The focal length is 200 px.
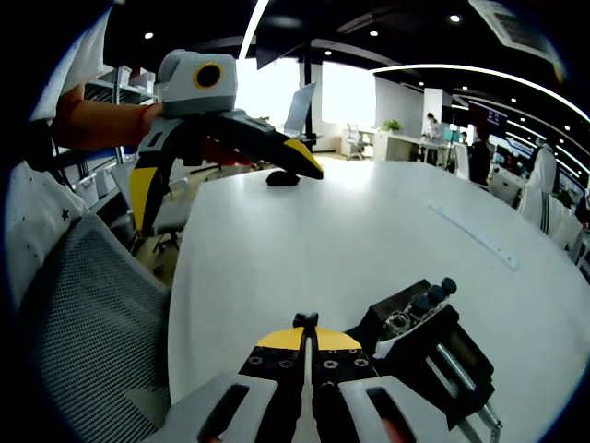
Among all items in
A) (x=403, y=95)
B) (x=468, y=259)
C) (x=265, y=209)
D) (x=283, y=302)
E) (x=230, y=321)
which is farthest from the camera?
(x=403, y=95)

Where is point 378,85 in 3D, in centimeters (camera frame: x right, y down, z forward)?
(201.9, -415.4, 390.7)

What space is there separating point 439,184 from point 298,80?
4257 millimetres

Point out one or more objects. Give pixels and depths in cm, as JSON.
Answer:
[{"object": "small dark rubber stopper", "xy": [304, 319], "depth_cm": 12.3}]

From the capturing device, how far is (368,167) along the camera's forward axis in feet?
2.362

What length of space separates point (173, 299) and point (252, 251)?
140 millimetres

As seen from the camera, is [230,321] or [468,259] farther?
[468,259]

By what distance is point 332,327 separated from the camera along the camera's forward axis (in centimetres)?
18.7

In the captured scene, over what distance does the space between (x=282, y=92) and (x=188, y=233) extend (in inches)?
171.27

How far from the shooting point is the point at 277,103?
11.443ft

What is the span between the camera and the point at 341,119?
420.4cm

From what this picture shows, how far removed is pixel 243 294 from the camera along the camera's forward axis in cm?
22.5

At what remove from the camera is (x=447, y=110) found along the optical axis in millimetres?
2338

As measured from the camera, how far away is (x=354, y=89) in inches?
151.78

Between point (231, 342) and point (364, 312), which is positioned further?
point (364, 312)

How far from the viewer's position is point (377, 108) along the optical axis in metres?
4.225

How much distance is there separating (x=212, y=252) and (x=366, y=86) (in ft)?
18.543

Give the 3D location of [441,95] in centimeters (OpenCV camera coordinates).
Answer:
(388.1, -402.5, 343.8)
